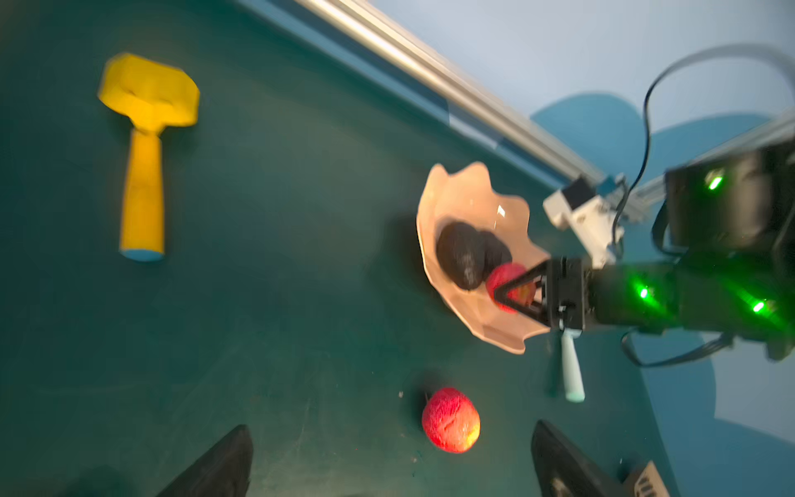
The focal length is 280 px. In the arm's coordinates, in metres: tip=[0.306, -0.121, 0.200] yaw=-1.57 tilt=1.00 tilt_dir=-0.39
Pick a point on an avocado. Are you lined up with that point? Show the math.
Avocado: pixel (459, 244)
Spot straight below the gripper: (286, 400)
Error right in the picture ~ 0.171 m
Error up in the picture ~ 0.160 m
Picture right, in the arm's axes = (cos(yaw), sin(yaw)) = (cos(-1.57), sin(-1.57)) = (0.001, -1.000)
Picture up, in the arm's axes = (-sin(yaw), cos(yaw)) = (1.000, 0.001)
Move = error right * picture right + error up * picture up = 0.171 * (0.001, -1.000) + 0.160 * (1.000, 0.001) = (0.160, -0.171) m
Target = tip + move = (0.306, -0.121) + (0.160, -0.171) = (0.466, -0.292) m
Distance to move = sqrt(0.160**2 + (-0.171)**2) = 0.234 m
Lined up (within 0.02 m)? 0.234 >= 0.02, so no
